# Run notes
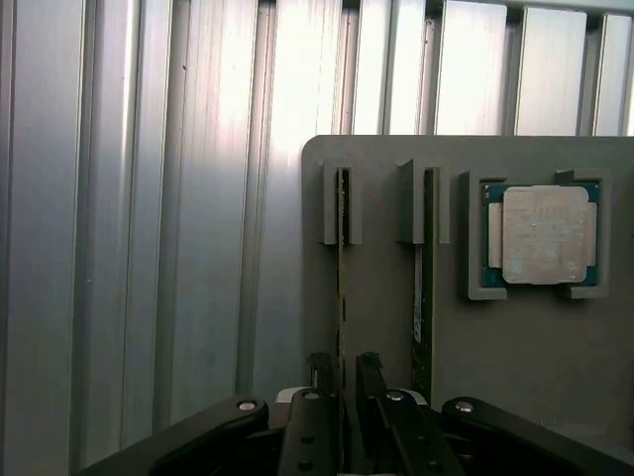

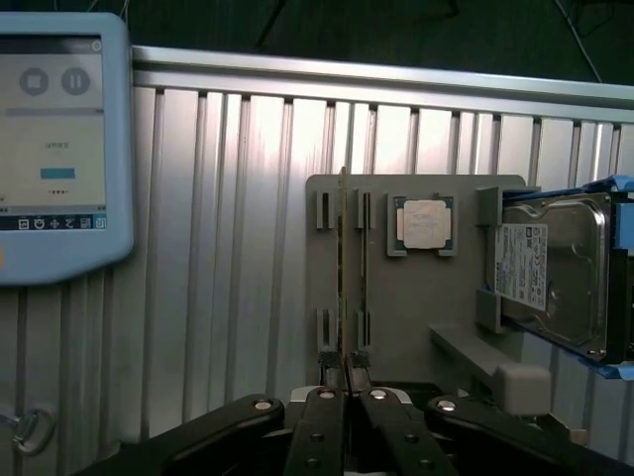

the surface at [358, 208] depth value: 34 centimeters
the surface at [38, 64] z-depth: 33 centimeters
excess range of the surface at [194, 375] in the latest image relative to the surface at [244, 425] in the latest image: 28 centimeters
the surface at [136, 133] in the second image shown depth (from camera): 36 centimeters
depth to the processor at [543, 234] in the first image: 17 centimeters
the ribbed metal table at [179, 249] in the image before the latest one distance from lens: 19 centimeters
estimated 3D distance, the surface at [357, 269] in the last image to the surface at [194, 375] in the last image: 19 centimeters
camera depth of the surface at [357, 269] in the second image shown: 36 centimeters
